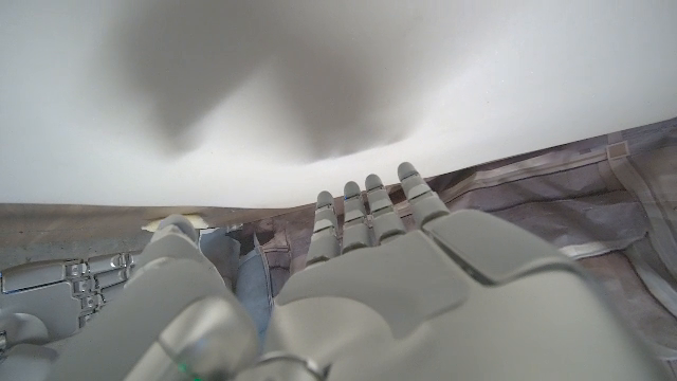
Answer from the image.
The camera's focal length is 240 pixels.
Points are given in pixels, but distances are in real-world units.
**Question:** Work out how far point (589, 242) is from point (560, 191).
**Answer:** ~90 millimeters

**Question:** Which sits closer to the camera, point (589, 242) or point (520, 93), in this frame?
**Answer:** Should be point (520, 93).

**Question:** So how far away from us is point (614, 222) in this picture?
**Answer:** I'd estimate 380 millimeters.

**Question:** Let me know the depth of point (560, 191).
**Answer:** 432 millimeters.

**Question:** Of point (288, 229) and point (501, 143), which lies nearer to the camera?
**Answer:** The nearer one is point (501, 143).

